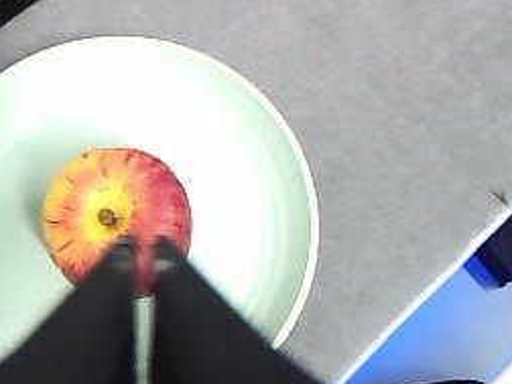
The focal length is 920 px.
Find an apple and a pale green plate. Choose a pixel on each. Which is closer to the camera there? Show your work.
Apple: at (116, 192), depth: about 41.5 cm
Pale green plate: at (157, 98), depth: about 50.0 cm
Comparison: 41.5 < 50.0
Closer: apple
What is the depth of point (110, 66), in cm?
50.1
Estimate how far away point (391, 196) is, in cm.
48.9
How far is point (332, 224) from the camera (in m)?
0.483
